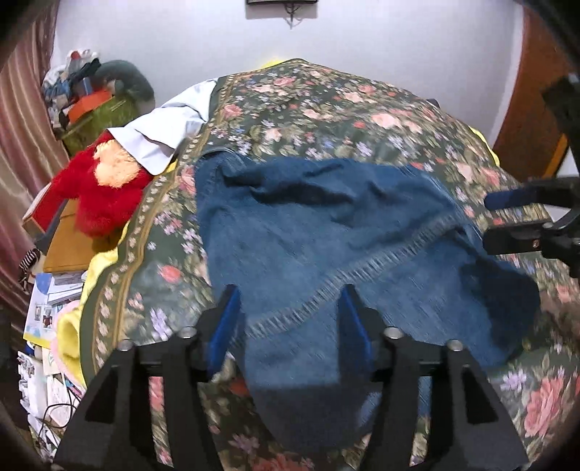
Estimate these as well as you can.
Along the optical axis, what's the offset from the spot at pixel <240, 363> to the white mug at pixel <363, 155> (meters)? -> I don't see any white mug in this image.
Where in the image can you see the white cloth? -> <163, 130>
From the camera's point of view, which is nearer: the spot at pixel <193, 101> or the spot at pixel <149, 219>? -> the spot at pixel <149, 219>
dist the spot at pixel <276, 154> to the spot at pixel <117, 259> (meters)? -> 0.274 meters
